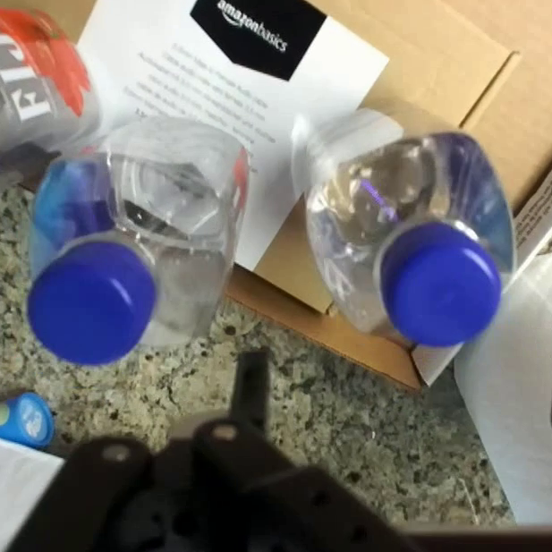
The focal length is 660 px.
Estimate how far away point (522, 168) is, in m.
0.363
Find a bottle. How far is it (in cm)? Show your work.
Pixel: (140, 202)
Endpoints: (32, 230), (234, 253)
Apparent size = √((234 − 32)² + (253 − 230)²) = 203 px
Real size ≈ 6.7 cm
Distance = focal length × real size ÷ apparent size = 660 × 6.7 ÷ 203 = 21.8 cm
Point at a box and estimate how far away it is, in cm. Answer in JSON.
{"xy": [549, 74], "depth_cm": 34.0}
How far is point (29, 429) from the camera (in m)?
0.405
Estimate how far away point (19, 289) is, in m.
0.392
